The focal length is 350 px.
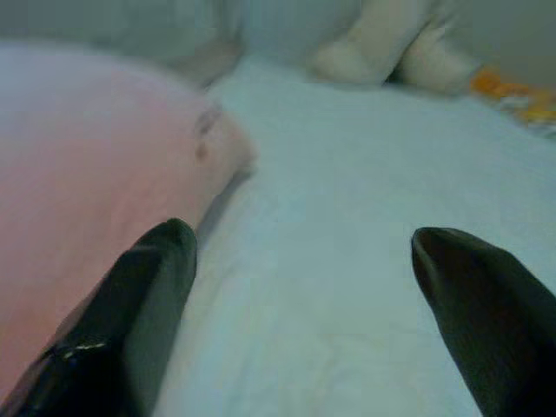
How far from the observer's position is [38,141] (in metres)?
0.229

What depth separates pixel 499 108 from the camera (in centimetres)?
99.4

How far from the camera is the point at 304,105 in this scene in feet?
2.685

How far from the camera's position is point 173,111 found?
0.323 metres

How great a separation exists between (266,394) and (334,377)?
0.164ft

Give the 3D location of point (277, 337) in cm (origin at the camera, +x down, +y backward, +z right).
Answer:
(10.0, -26.9, 0.1)

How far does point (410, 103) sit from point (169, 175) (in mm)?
817

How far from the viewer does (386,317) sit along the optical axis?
0.297 metres

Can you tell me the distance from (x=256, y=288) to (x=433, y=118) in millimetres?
723

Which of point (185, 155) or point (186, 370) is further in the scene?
point (185, 155)

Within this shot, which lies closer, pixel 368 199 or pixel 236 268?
pixel 236 268

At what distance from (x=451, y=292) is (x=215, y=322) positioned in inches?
8.71

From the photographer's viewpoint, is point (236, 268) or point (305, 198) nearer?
point (236, 268)

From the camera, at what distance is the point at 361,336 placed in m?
0.278

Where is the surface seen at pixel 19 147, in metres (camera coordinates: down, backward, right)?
(-0.037, -0.220, -0.160)

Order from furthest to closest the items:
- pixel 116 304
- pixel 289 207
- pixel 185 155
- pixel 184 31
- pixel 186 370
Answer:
1. pixel 184 31
2. pixel 289 207
3. pixel 185 155
4. pixel 186 370
5. pixel 116 304

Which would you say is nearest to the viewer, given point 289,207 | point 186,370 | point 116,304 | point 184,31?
point 116,304

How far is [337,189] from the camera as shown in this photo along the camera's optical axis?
483mm

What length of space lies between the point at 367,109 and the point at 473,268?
822 mm

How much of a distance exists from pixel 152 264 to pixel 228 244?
285 mm

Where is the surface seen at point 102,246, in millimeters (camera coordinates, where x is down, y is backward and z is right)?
(24, -213, -105)

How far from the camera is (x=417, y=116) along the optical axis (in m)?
0.838

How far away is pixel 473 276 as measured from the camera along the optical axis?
0.249 feet
